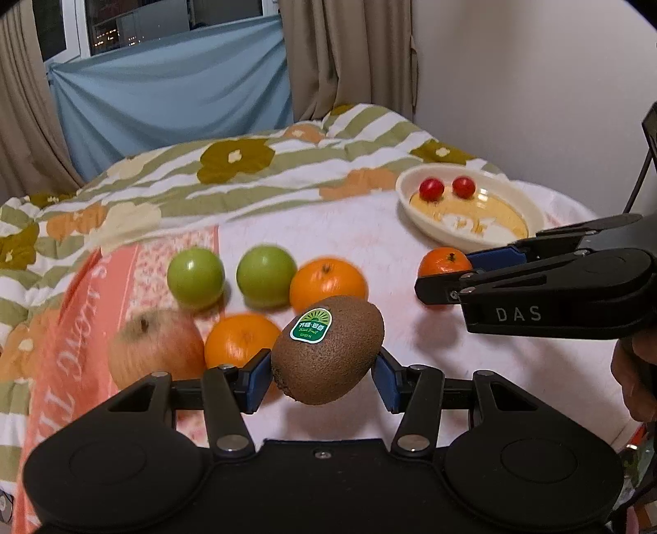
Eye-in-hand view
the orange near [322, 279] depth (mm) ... 221
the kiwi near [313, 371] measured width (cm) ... 4.1
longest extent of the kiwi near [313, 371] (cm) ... 5.9
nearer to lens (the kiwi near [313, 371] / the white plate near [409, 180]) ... kiwi
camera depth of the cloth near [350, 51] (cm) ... 101.8
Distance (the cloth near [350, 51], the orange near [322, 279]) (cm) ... 127.5
